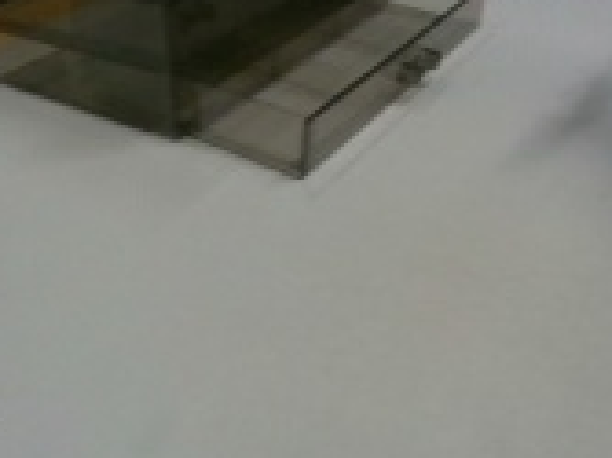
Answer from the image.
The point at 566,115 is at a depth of four hundred twenty-five millimetres.
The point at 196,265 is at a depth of three hundred fifteen millimetres.
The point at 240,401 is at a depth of two hundred fifty-seven millimetres.
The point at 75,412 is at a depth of two hundred fifty-two millimetres.
